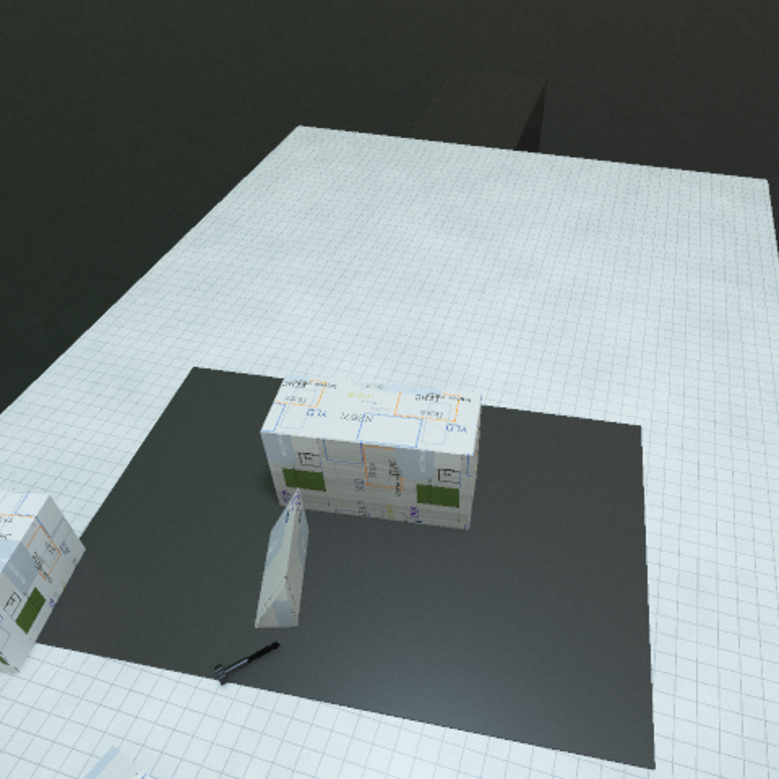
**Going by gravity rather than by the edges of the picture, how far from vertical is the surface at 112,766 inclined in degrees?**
90 degrees

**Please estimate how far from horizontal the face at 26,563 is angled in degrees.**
90 degrees

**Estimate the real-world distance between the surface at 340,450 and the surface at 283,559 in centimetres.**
7.6 cm

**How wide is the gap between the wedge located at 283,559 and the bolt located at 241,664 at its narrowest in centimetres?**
1.1 cm

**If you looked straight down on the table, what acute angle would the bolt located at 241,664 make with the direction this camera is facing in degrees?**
64 degrees

